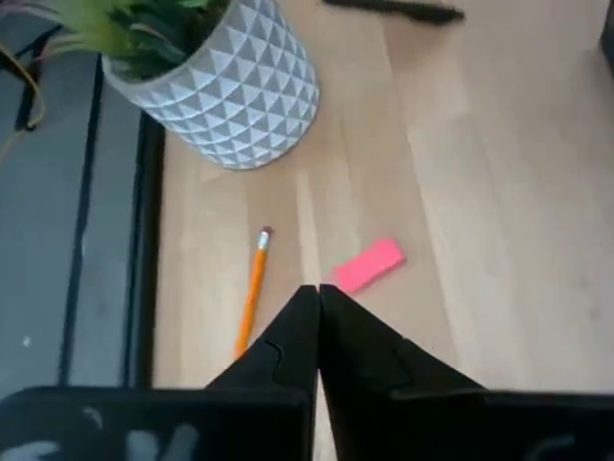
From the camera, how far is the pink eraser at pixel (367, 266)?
It's 289 mm away.
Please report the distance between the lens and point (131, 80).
That's 279 mm.
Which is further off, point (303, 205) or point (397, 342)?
Point (303, 205) is the farther one.
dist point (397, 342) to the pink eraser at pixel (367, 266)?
The distance is about 216 mm.
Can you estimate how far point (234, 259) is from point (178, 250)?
I get 64 mm.
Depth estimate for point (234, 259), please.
Close to 342 mm.
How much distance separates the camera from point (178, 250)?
It's roughly 371 mm from the lens.
